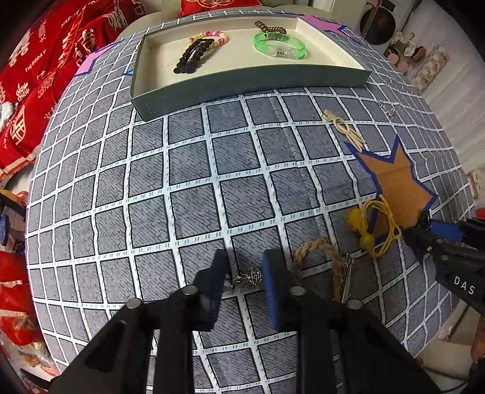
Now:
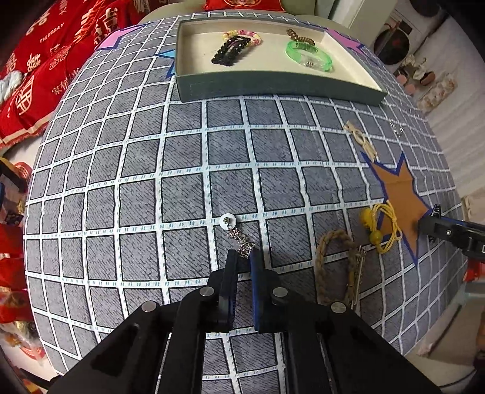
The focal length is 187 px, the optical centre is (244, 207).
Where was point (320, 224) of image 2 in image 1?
[296, 234]
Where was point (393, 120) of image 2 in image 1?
[382, 100]
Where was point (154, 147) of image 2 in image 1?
[121, 173]
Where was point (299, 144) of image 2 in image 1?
[268, 146]
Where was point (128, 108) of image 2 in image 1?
[98, 136]
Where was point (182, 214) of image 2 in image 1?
[149, 238]
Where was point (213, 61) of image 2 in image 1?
[175, 71]
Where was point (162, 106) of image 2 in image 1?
[127, 129]
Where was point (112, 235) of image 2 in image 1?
[95, 262]
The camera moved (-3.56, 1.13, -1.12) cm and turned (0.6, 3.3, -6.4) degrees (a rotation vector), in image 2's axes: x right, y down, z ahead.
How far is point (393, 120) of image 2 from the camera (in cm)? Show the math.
Match in image 1: (382, 100)
Lens distortion: too large to triangulate
Depth ≈ 21.2 cm
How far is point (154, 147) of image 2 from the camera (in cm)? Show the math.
Match in image 1: (121, 173)
Lens distortion: too large to triangulate
Depth ≈ 14.7 cm
